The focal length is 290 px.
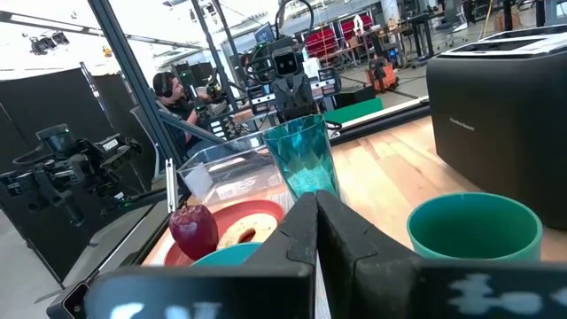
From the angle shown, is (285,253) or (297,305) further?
(285,253)

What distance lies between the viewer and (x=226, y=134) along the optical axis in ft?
7.666

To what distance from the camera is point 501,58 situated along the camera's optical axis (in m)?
0.291

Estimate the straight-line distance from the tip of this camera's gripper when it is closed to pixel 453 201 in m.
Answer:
0.172

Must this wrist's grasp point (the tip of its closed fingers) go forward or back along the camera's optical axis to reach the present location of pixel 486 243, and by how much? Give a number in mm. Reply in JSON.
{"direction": "forward", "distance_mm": 120}

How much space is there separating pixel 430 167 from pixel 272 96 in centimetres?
32.4

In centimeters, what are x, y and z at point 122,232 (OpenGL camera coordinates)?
(-182.0, -83.6, -325.3)

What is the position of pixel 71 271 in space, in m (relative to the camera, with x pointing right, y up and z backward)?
(-2.036, -1.084, -2.745)

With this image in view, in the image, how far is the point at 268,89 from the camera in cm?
58.5

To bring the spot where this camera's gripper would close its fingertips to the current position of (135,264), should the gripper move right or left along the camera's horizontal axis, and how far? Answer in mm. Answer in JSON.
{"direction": "left", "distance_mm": 276}

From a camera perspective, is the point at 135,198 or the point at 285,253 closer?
the point at 285,253

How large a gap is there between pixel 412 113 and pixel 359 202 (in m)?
0.396

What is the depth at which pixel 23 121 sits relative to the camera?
2513 millimetres

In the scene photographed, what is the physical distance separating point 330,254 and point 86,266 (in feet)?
11.345

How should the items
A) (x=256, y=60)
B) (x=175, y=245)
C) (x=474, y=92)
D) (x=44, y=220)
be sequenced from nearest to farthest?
(x=474, y=92), (x=175, y=245), (x=256, y=60), (x=44, y=220)

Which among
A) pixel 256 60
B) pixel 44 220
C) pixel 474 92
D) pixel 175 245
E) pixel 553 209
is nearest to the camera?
pixel 553 209

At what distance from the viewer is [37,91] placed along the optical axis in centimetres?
268.8

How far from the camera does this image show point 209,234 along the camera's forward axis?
429mm

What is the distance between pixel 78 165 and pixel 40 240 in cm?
258.3

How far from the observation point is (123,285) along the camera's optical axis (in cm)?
3.4

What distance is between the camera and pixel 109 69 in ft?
11.673

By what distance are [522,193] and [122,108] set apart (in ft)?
12.684

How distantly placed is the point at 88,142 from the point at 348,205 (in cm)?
70.2

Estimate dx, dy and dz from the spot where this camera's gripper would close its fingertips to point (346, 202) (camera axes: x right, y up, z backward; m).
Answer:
(0.094, -0.052, -0.361)

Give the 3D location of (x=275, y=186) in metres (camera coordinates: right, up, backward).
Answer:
(-0.017, -0.060, -0.634)

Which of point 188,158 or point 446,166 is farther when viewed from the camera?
point 188,158

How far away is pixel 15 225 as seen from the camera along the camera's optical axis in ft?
8.035
